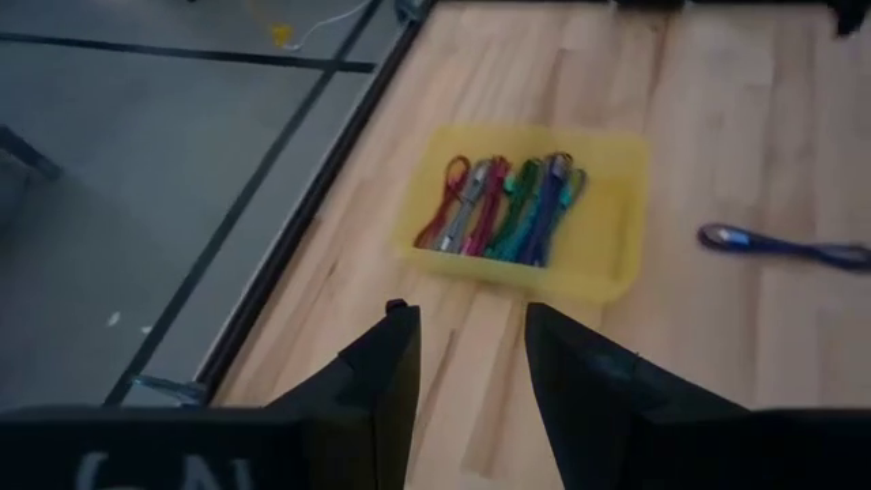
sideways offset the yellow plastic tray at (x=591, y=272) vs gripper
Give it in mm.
157 to the right
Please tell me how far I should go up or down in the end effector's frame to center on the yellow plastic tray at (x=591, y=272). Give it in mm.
136 down
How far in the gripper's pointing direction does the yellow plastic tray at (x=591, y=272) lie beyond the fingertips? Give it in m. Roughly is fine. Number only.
0.35
